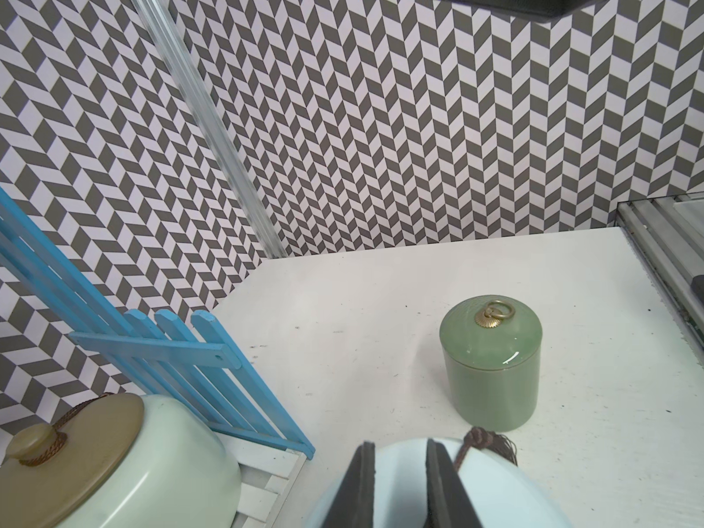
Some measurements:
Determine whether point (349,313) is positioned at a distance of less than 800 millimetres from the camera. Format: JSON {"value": true}
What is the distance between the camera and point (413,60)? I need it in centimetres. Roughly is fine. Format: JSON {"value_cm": 48}
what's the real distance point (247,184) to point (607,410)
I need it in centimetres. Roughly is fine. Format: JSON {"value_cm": 72}
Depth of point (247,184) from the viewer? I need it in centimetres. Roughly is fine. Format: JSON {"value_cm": 71}
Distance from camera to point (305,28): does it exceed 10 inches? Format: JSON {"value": true}
